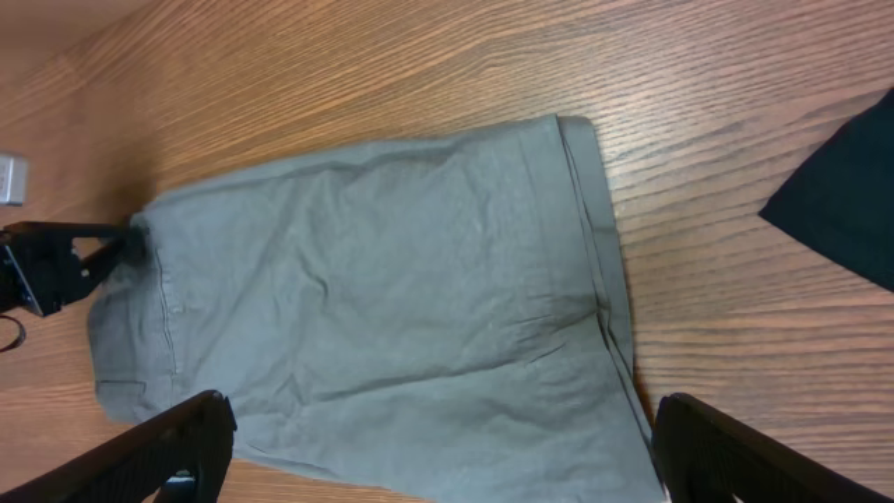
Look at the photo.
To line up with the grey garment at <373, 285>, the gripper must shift left.
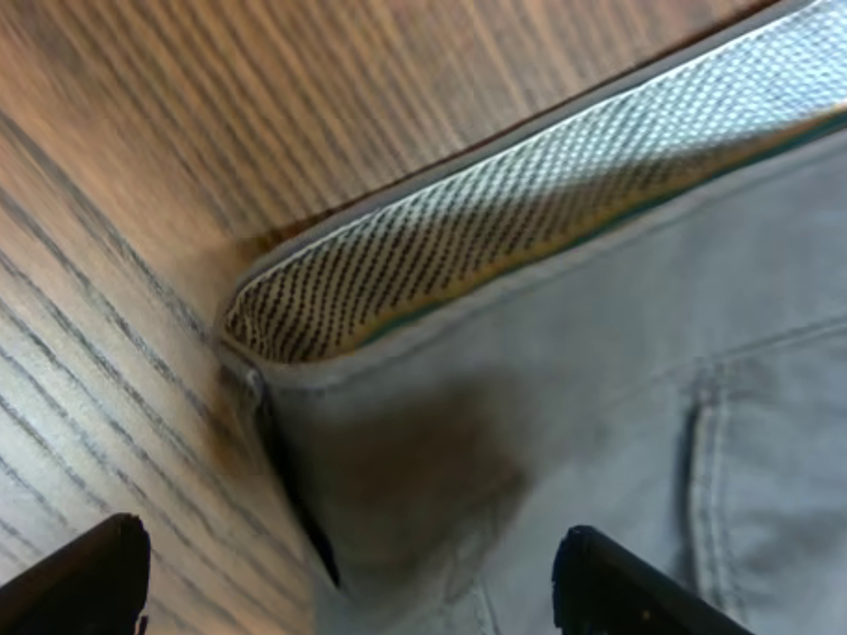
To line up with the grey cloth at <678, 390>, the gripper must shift right.
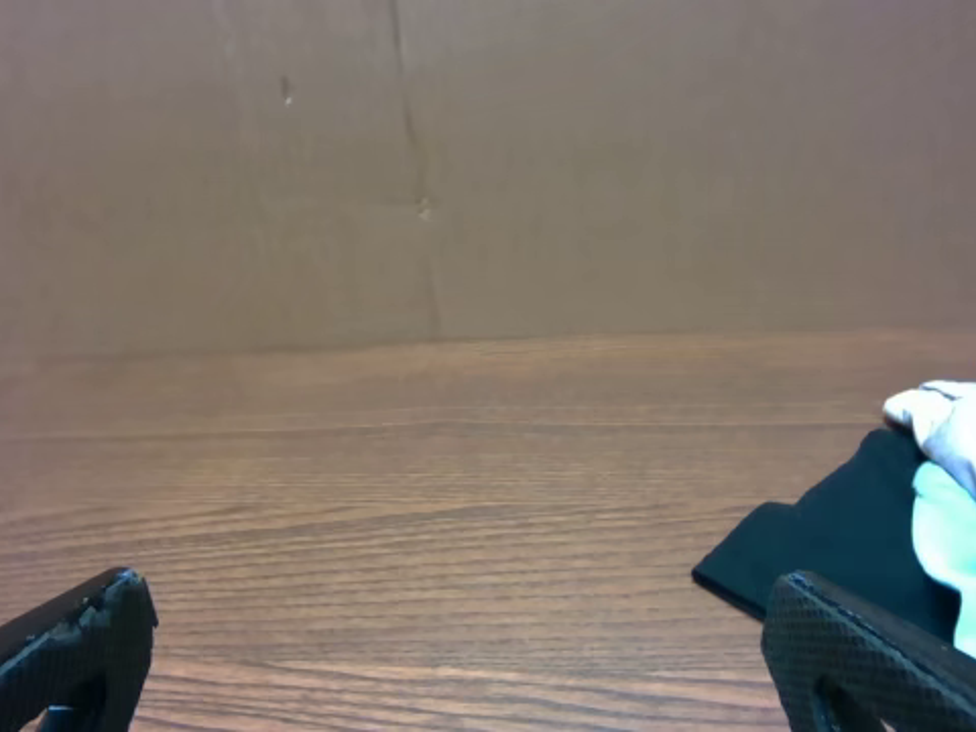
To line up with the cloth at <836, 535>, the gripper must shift right.
